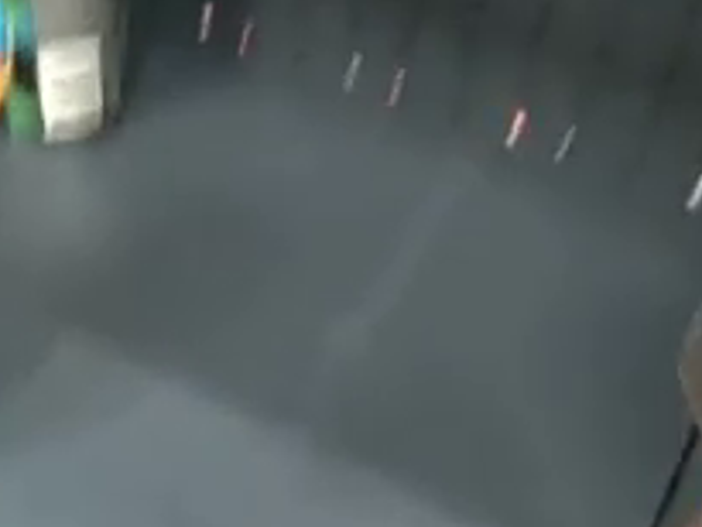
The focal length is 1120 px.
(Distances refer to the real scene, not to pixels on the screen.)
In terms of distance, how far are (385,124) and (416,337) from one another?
113mm

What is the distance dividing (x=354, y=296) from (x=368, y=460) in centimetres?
7.1

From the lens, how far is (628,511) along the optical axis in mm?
372

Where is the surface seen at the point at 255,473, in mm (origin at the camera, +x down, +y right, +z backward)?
(69, -32, -366)

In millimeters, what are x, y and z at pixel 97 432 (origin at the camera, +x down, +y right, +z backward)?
(57, -85, -369)

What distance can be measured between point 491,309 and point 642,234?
73 millimetres

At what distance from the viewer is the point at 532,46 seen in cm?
45.7

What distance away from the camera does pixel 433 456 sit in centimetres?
37.9

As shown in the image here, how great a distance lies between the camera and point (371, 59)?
49.0 centimetres

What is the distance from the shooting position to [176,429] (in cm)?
37.4

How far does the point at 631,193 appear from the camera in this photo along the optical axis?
0.470m

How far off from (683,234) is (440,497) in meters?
0.157

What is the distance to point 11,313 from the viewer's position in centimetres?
39.7

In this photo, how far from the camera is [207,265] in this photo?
0.424 meters

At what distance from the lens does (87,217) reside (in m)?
0.432

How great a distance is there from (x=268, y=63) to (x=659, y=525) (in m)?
0.256

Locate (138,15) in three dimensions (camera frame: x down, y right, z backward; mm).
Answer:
(-114, -98, -517)
